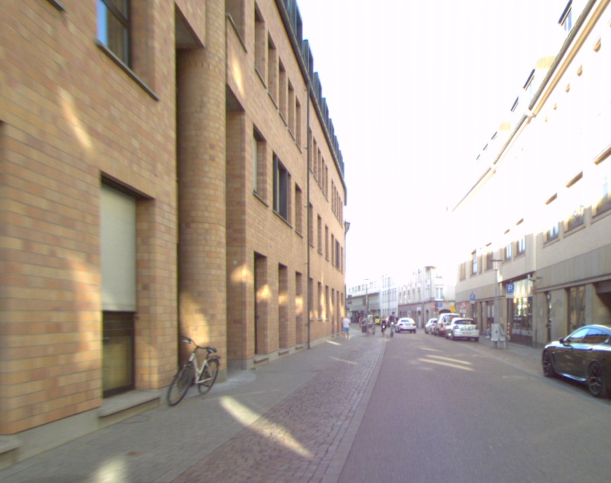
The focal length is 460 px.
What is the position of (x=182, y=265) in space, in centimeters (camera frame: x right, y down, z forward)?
(-252, 60, 1091)

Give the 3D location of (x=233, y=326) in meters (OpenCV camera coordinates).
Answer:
(-1.88, 2.40, 13.29)

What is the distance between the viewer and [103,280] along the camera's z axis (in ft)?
24.8

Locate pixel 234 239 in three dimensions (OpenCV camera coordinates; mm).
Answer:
(-1804, 39, 13657)

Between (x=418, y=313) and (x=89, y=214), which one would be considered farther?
(x=418, y=313)

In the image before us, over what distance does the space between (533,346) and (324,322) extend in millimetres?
11930

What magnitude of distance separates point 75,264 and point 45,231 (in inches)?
23.1

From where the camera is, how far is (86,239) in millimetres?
6730

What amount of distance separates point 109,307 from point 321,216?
20353 millimetres

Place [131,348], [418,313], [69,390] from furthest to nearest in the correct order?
[418,313] > [131,348] > [69,390]

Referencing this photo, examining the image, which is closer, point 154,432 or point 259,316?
point 154,432

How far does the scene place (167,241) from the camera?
29.4 feet

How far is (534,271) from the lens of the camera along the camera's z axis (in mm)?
22191

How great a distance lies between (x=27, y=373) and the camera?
5.54 metres

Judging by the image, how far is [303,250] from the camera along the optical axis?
22.0 metres

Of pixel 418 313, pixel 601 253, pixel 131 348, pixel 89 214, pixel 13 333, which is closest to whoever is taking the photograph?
pixel 13 333

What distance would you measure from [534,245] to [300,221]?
38.9 feet

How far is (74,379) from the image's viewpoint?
620 centimetres

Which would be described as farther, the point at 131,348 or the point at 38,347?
the point at 131,348

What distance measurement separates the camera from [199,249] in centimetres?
1088

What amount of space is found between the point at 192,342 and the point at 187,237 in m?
2.26

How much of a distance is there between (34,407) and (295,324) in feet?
46.9

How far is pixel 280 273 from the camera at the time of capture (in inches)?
734
